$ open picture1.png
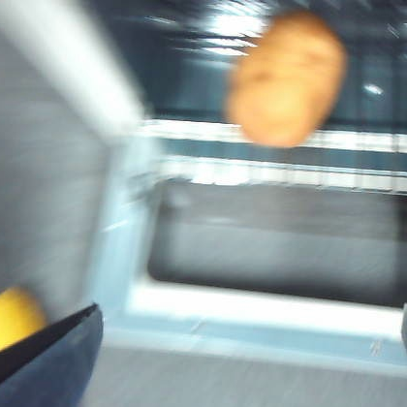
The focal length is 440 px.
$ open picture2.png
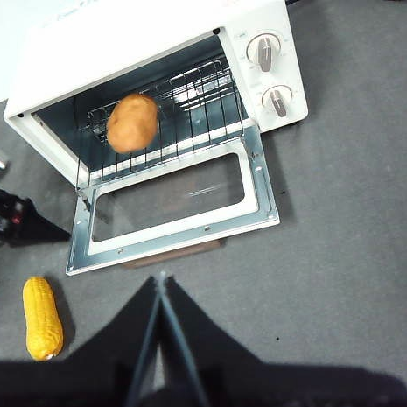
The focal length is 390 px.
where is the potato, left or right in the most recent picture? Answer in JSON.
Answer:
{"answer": "left"}
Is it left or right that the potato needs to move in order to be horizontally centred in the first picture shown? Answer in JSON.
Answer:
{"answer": "left"}
